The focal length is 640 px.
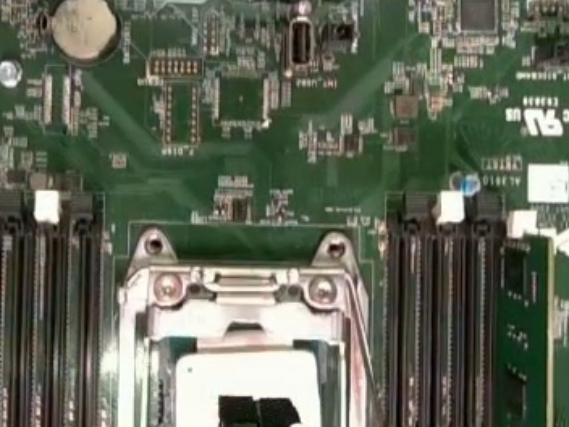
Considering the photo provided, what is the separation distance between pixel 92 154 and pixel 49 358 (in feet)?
0.207

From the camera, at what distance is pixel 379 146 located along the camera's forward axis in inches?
7.98

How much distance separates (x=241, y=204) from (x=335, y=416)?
70 mm

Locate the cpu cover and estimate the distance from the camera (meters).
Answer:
[241,290], 0.194 meters

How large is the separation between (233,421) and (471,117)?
12.2 cm

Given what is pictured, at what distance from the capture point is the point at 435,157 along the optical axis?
205 mm

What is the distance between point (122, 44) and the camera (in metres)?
0.191

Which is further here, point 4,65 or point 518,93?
point 518,93

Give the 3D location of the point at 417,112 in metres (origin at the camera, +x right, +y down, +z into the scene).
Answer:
(0.041, -0.031, 0.202)

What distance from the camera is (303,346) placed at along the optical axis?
7.78 inches

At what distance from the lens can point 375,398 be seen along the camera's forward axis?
0.673 ft

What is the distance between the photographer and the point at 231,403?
0.145 m

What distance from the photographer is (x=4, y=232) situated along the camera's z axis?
0.178m

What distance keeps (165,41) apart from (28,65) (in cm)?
4.3

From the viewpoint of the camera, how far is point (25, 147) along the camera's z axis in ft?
0.621

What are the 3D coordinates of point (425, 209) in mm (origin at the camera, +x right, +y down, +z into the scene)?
(41, -2, 194)

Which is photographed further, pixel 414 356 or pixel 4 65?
pixel 414 356
